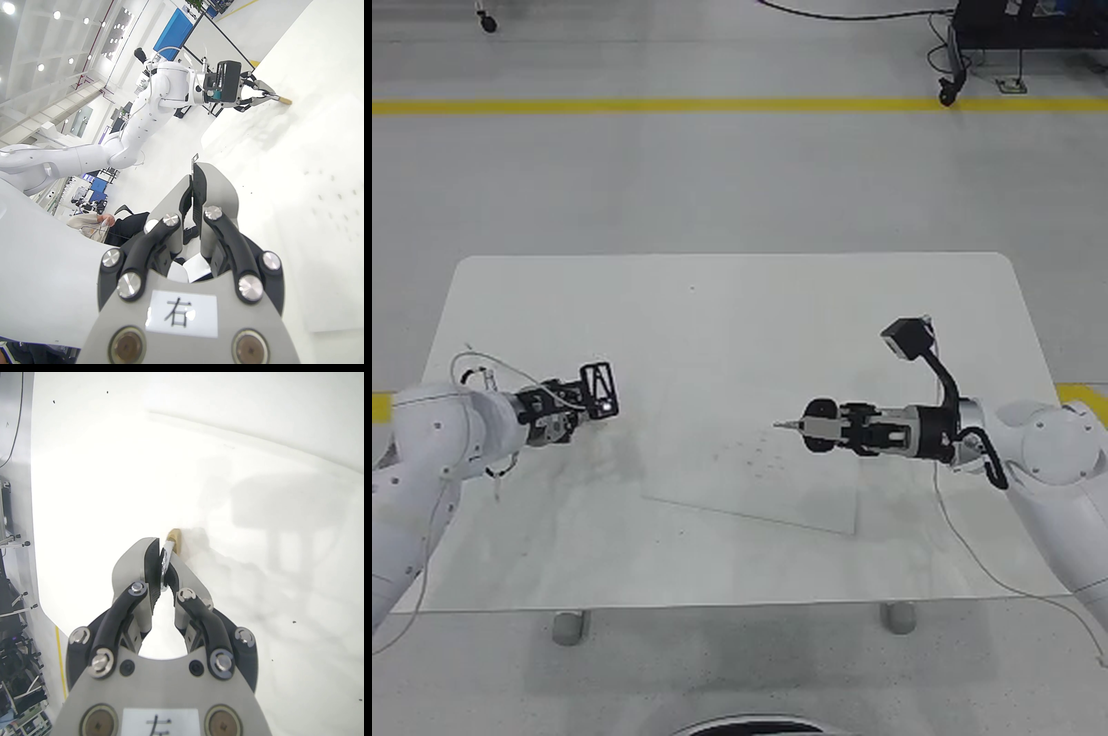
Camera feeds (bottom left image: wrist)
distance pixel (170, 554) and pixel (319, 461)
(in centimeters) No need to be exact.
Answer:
12 cm
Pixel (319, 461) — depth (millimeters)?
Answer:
109 mm
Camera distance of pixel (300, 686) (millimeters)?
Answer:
150 mm
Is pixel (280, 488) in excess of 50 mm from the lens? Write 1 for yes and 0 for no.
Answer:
1
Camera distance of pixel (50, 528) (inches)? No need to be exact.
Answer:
10 in
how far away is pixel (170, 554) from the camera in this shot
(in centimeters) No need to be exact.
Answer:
12 cm
